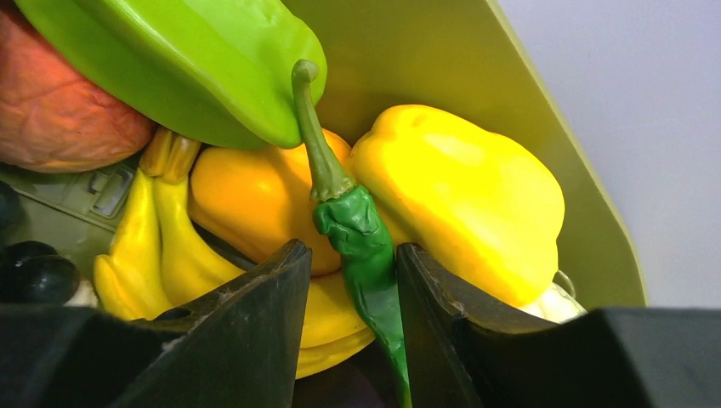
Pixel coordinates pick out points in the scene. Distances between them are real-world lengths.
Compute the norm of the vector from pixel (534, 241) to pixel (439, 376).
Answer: 3.0 in
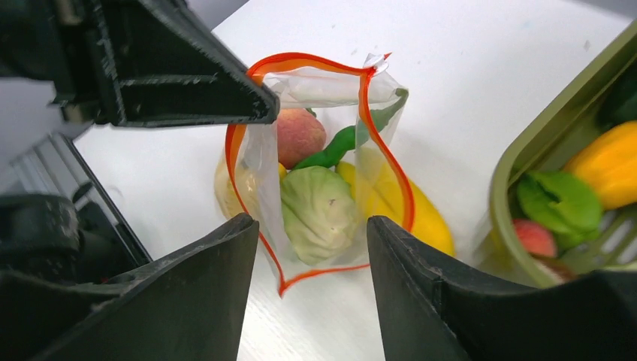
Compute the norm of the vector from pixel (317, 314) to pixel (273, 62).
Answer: 11.3 in
